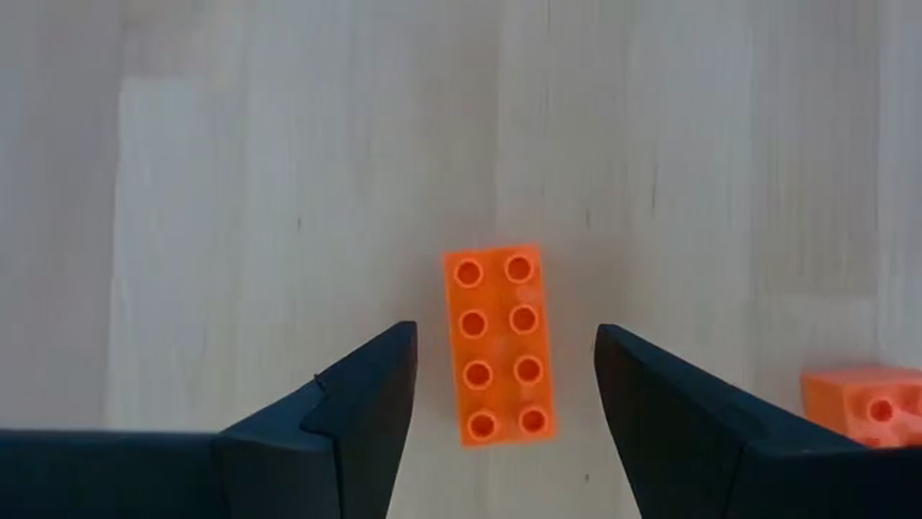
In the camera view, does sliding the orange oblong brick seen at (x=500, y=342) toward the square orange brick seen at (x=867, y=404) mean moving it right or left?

Right

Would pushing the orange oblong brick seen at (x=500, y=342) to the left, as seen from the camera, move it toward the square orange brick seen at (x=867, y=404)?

No

